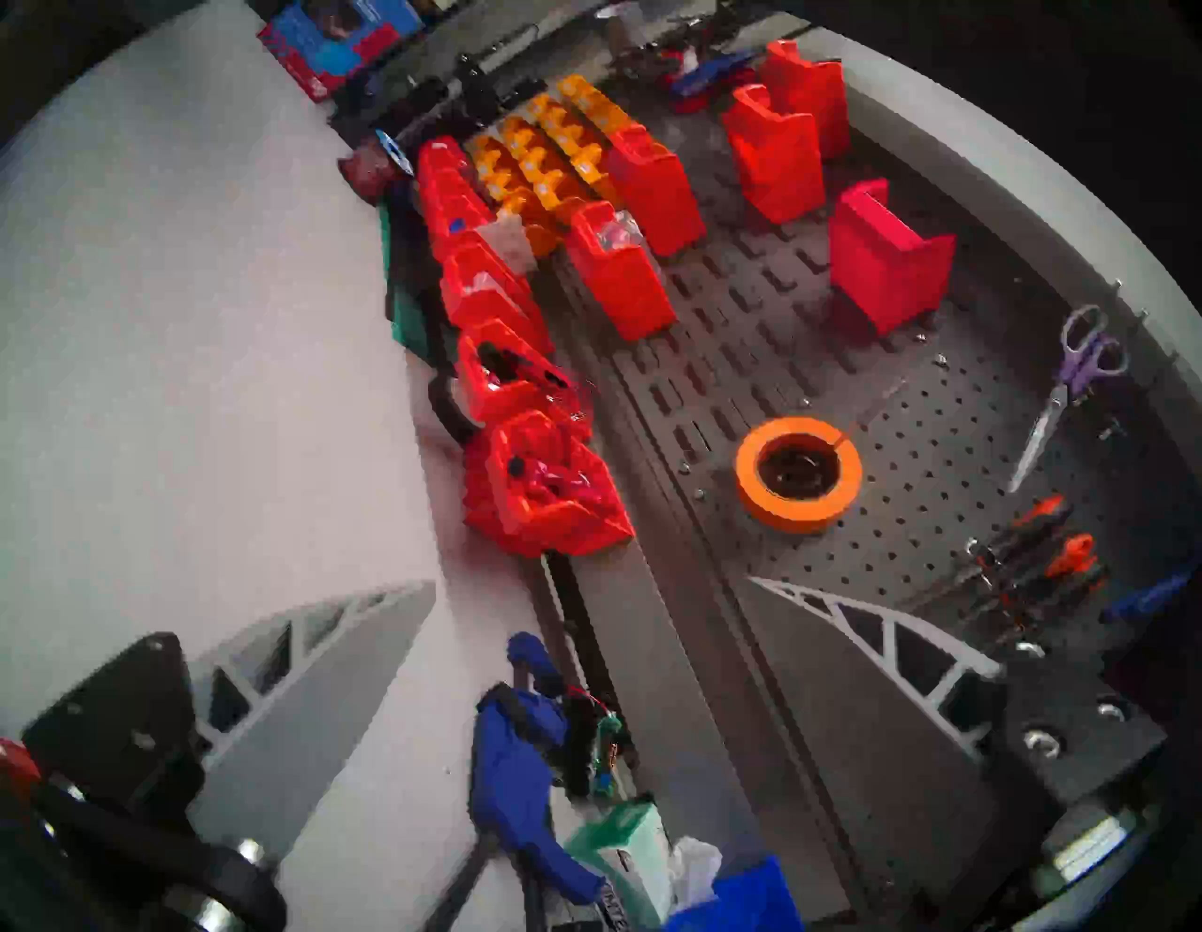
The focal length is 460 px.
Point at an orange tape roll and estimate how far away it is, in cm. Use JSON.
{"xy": [799, 470], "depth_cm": 45.3}
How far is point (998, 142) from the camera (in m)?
0.60
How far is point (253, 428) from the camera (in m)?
0.31
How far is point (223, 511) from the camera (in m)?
0.25
